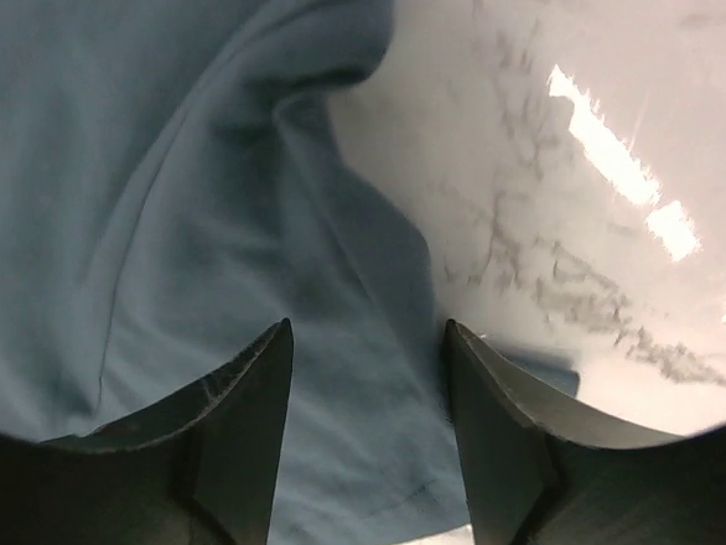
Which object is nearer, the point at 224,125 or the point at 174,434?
the point at 174,434

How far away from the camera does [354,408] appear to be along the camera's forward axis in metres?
0.17

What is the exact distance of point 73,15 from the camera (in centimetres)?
13.6

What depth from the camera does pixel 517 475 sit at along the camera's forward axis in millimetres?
78

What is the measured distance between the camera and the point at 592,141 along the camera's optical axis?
0.386ft

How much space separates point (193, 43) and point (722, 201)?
14.3 centimetres

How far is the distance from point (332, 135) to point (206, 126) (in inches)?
1.43

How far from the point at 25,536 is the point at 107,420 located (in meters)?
0.18

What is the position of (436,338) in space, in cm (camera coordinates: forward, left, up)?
(15.2, -2.3, -2.1)

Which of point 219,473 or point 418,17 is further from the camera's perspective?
point 418,17

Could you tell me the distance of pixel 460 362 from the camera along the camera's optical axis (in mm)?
129

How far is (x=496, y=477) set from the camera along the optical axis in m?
0.09

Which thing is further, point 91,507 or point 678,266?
point 678,266

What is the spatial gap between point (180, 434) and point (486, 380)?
5.9cm

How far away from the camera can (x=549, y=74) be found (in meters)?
0.11

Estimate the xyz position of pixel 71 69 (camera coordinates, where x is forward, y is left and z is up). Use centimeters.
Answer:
(14.3, 8.6, 6.0)

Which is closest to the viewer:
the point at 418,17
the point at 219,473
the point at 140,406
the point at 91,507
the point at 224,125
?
the point at 91,507

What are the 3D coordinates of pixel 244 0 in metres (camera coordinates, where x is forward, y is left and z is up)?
(0.121, 0.030, 0.068)

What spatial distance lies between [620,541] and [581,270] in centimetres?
9.2

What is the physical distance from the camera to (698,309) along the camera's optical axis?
0.13 meters

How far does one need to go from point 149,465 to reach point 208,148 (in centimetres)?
10.2

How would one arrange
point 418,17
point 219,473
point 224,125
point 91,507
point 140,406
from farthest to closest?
1. point 140,406
2. point 224,125
3. point 418,17
4. point 219,473
5. point 91,507

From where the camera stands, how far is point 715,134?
0.11 meters
